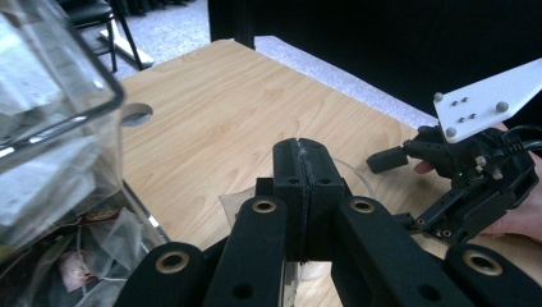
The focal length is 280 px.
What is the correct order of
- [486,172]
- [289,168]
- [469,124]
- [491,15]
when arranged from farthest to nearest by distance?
[491,15]
[486,172]
[469,124]
[289,168]

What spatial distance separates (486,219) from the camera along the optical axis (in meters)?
0.213

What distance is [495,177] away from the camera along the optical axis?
7.62 inches

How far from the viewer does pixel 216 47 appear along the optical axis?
496 mm

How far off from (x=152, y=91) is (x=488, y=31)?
3.337ft

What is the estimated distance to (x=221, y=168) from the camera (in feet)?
1.021

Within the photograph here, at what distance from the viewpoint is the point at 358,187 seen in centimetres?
30.6

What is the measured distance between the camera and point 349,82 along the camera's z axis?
140.6 cm

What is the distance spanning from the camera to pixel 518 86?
0.617 ft

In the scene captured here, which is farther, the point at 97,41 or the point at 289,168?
the point at 97,41

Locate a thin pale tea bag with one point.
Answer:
(233,204)

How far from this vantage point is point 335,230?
0.079m

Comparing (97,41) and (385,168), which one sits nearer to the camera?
(385,168)

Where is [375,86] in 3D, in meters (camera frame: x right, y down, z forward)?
(0.473, -0.299, 1.237)

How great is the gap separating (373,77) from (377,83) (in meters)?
0.033

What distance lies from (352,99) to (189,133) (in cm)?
24.4

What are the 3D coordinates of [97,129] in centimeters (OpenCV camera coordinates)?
(-4.6, -0.6, 7.4)

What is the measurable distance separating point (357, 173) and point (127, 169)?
258 mm
